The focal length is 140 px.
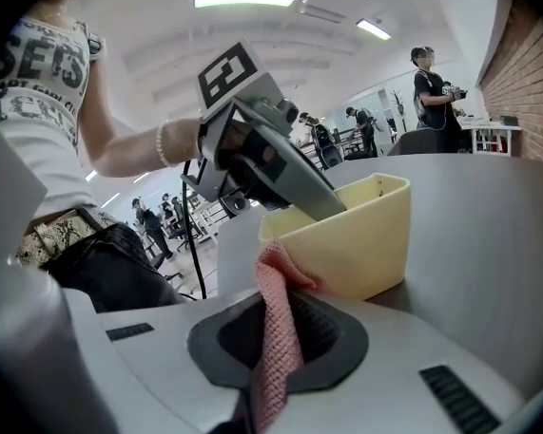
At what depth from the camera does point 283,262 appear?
101 mm

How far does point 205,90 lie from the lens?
8.9cm

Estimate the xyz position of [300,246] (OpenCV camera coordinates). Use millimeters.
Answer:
(19, 20, 94)

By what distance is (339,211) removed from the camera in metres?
0.10

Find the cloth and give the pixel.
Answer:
(279,343)

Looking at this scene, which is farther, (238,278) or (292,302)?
(238,278)

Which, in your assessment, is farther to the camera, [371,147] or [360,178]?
[371,147]

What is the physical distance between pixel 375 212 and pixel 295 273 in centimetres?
7.0

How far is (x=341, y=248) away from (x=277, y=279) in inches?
1.95

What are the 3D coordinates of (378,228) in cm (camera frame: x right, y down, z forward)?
(7.2, 0.8, 8.2)

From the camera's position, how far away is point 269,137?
93mm

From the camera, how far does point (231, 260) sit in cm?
31.2

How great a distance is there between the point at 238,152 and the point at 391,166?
56.8 cm

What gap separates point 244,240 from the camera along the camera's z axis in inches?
14.78

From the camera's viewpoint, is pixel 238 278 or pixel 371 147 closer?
pixel 238 278

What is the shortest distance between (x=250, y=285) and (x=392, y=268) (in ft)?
0.63

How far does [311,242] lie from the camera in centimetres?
9.2

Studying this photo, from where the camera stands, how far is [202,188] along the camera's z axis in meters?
0.15
